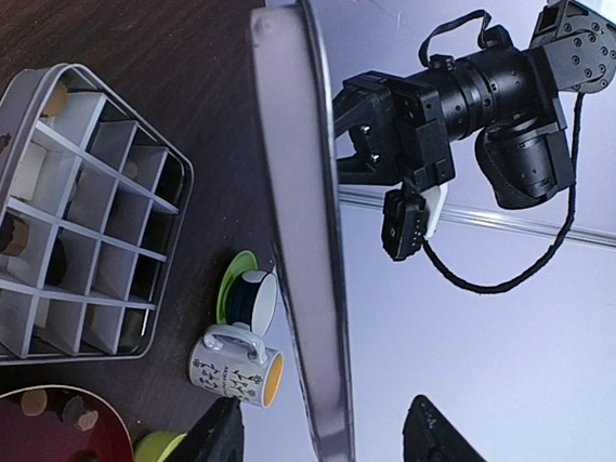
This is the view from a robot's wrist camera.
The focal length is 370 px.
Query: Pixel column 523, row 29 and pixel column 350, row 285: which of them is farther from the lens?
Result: pixel column 350, row 285
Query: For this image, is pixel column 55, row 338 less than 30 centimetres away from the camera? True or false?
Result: true
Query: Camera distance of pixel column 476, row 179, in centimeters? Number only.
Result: 78.5
